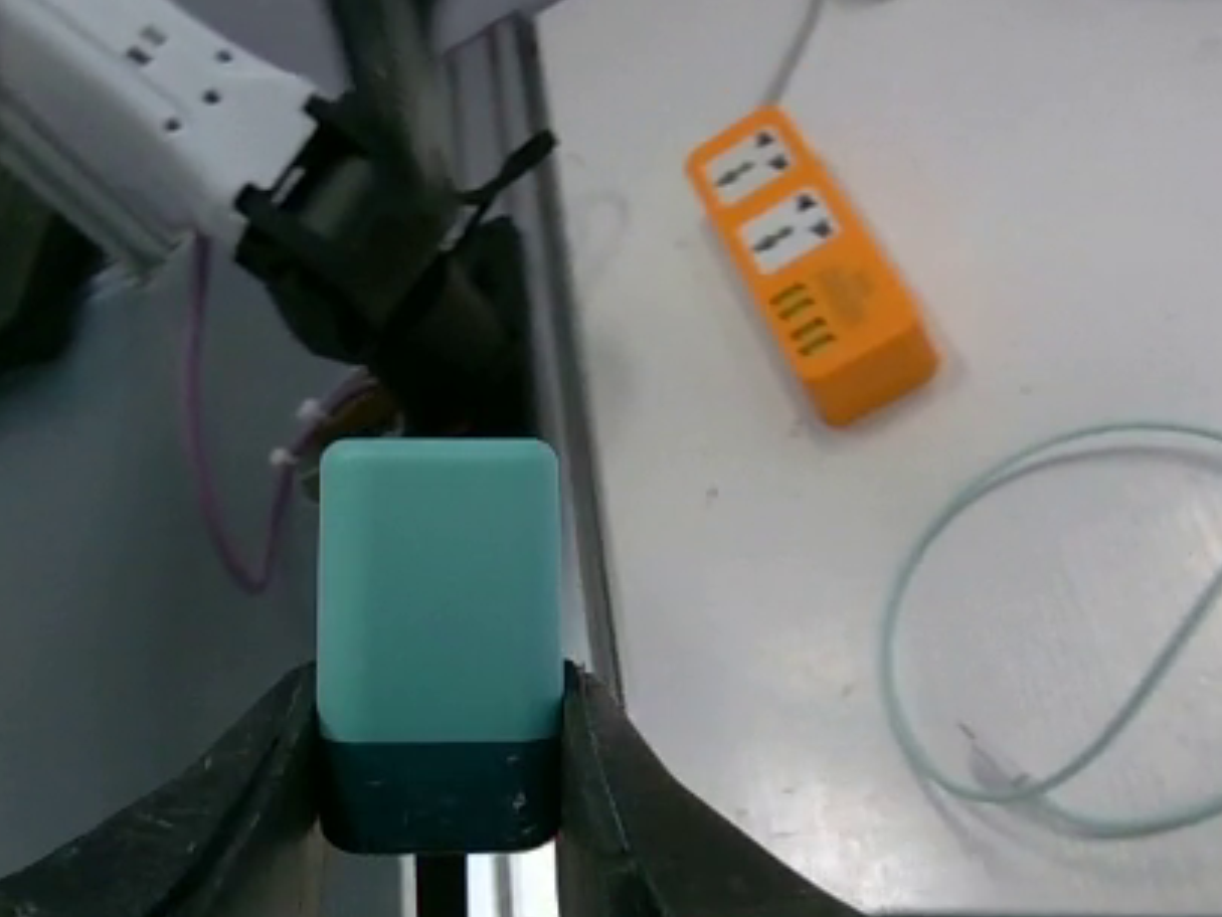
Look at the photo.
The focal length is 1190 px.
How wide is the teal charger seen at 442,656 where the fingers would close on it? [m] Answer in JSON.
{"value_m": 0.025}
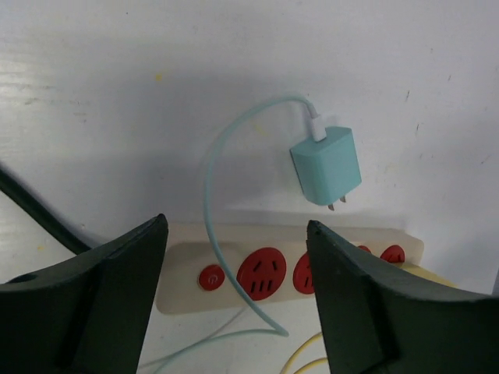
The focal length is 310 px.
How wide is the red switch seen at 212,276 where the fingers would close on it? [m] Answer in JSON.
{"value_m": 0.015}
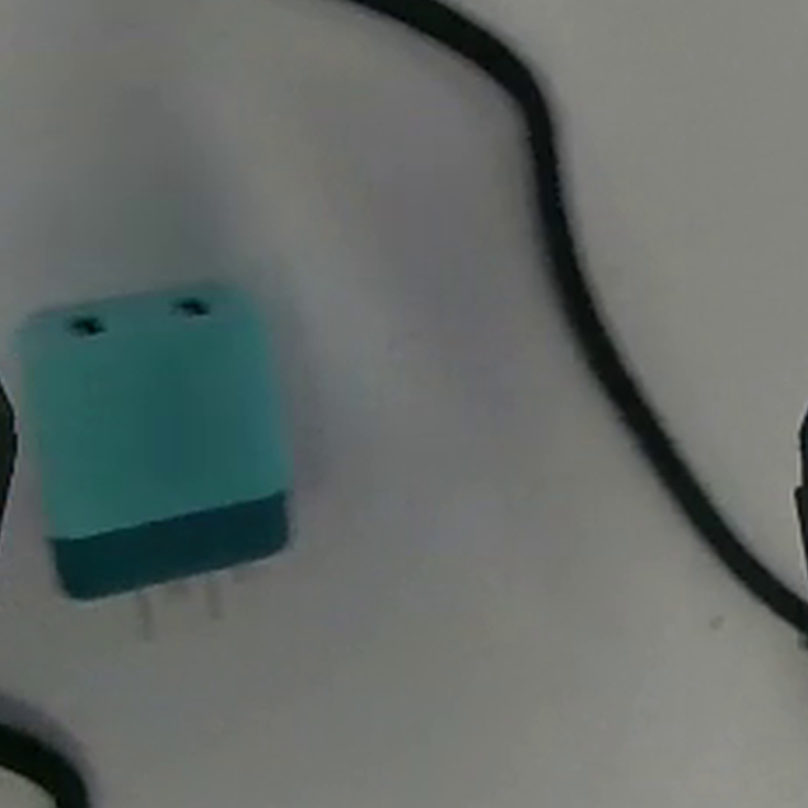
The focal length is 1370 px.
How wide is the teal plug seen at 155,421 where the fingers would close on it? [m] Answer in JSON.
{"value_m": 0.040}
